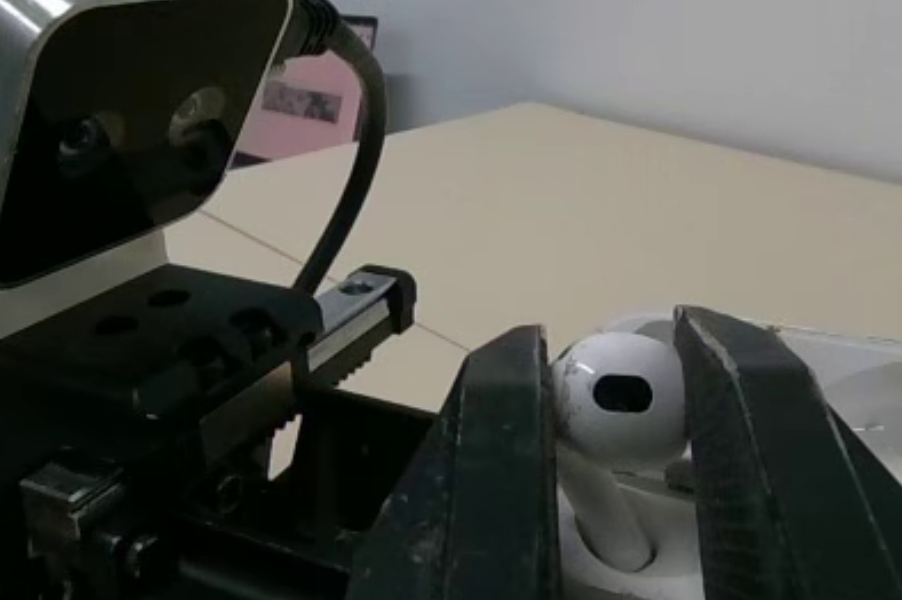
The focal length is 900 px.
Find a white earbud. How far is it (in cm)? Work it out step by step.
Pixel: (619, 381)
Edges: (615, 332), (627, 570)
Apparent size = sqrt((627 - 615)^2 + (570 - 332)^2) = 238 px
Real size ≈ 2.5 cm
Depth = focal length * real size / apparent size = 900 * 2.5 / 238 = 9.5 cm
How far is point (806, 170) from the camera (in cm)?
71.8
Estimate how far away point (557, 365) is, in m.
0.096
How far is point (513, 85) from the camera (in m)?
0.921
